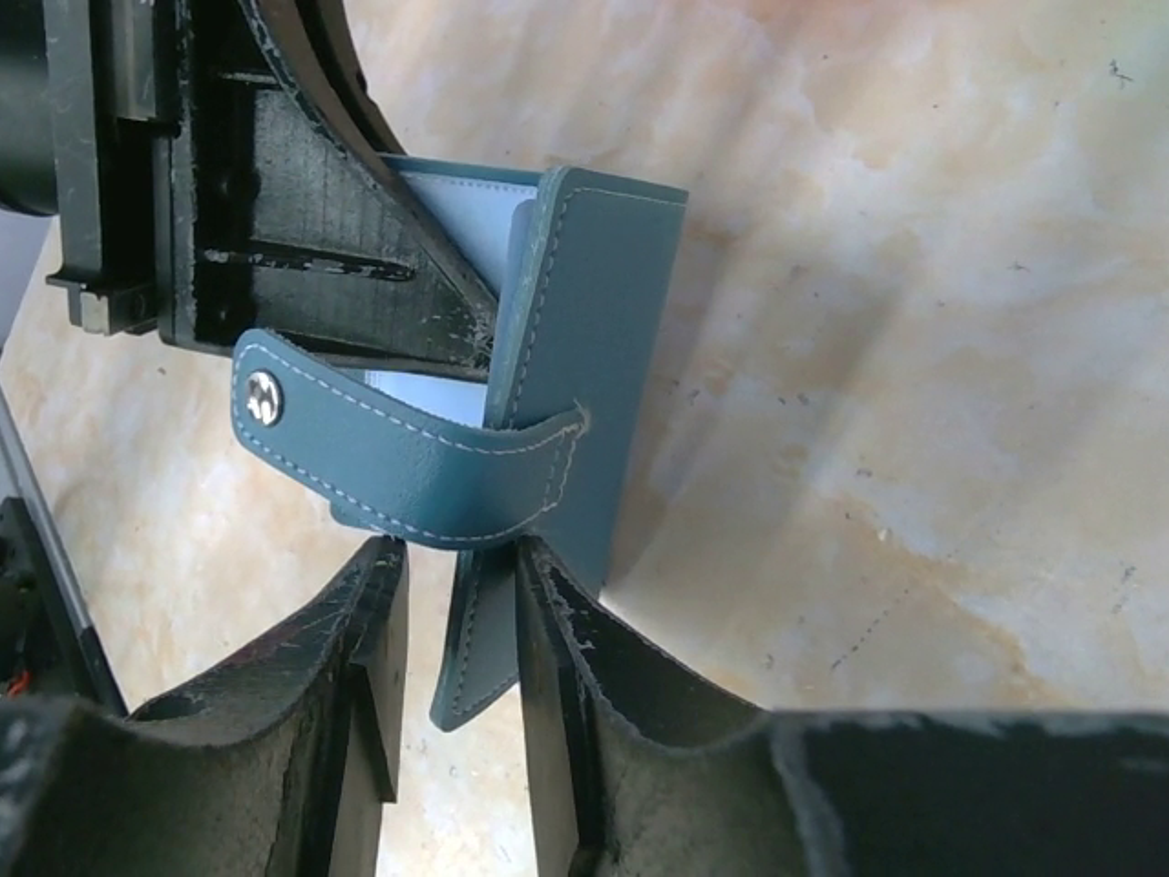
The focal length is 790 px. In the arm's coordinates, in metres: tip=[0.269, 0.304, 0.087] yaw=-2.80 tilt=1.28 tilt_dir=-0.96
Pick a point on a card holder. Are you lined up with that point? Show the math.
Card holder: pixel (442, 483)
Spot straight below the gripper: (652, 591)
Gap right in the picture: about 0.017 m (measured in the arm's xy plane; from this camera angle, the point appears left of the landing spot)
Gap up in the picture: about 0.007 m
Picture right, in the arm's axes = (cos(yaw), sin(yaw)) = (cos(-2.80), sin(-2.80)) = (-0.942, -0.335)
Picture up, in the arm's axes = (-sin(yaw), cos(yaw)) = (0.335, -0.942)
Move = gap right * picture right + gap up * picture up = 0.017 * (-0.942, -0.335) + 0.007 * (0.335, -0.942) = (-0.014, -0.012) m
Goal = tip + move = (0.269, 0.304) + (-0.014, -0.012) = (0.255, 0.292) m
Distance to move = sqrt((-0.014)^2 + (-0.012)^2) = 0.018 m
Lined up (within 0.02 m)? 0.018 < 0.02, so yes
